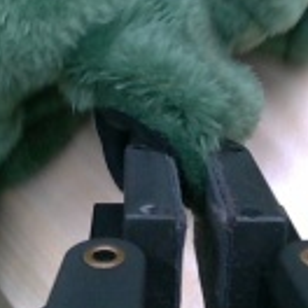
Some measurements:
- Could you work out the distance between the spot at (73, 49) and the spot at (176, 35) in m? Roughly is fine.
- ~0.02 metres
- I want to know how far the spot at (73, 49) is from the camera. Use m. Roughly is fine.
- About 0.10 metres from the camera.
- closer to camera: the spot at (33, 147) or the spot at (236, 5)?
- Looks like the spot at (236, 5).
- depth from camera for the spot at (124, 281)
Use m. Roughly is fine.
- It's 0.06 metres away.
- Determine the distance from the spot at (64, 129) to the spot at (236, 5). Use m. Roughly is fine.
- Somewhere around 0.08 metres.
